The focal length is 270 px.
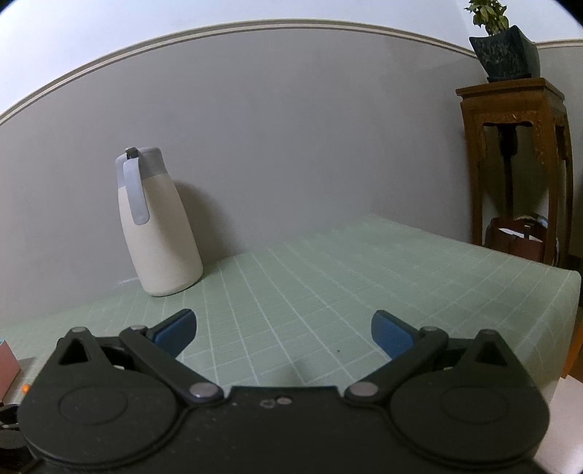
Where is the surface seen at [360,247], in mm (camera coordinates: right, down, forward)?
(137, -1, 471)

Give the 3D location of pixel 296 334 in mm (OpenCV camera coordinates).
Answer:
(14, 93, 281)

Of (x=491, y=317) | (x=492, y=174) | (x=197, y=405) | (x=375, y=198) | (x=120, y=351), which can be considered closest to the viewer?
(x=197, y=405)

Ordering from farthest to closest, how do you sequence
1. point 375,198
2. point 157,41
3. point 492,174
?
1. point 492,174
2. point 375,198
3. point 157,41

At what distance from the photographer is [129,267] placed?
21.16 inches

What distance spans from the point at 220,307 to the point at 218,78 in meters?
0.479

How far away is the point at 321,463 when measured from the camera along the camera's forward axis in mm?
36

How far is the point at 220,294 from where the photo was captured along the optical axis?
418 mm

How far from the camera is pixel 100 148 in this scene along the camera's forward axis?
1.524 ft

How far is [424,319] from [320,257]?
0.808 ft

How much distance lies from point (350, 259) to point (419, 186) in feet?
1.427

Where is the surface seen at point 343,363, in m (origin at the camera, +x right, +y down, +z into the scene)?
(0.053, 0.102, 0.221)

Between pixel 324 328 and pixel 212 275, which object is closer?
pixel 324 328

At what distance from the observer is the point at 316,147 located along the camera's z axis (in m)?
0.599

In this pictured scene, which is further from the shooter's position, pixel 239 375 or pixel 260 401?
pixel 239 375

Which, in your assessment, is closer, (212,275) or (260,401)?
(260,401)

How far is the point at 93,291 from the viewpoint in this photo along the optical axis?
1.713ft

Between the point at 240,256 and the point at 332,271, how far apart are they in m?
0.234

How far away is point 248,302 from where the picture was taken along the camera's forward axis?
37.8 centimetres

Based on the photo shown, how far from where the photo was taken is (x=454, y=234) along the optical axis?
784 millimetres

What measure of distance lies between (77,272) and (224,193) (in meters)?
0.401

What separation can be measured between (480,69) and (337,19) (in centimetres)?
67.4

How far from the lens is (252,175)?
57.4 cm
